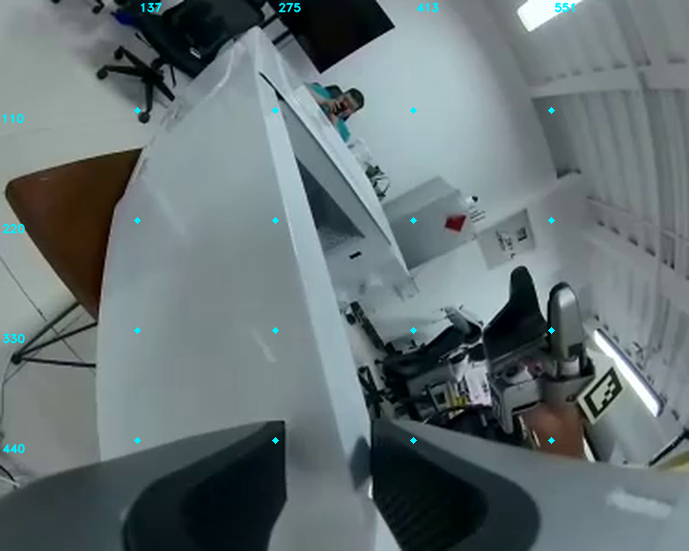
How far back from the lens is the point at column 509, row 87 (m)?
2.11

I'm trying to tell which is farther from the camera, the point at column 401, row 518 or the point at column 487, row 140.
point at column 487, row 140

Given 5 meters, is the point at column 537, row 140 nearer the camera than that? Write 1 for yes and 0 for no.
1

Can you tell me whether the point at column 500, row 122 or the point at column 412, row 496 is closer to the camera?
point at column 412, row 496

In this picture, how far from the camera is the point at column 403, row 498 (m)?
0.07

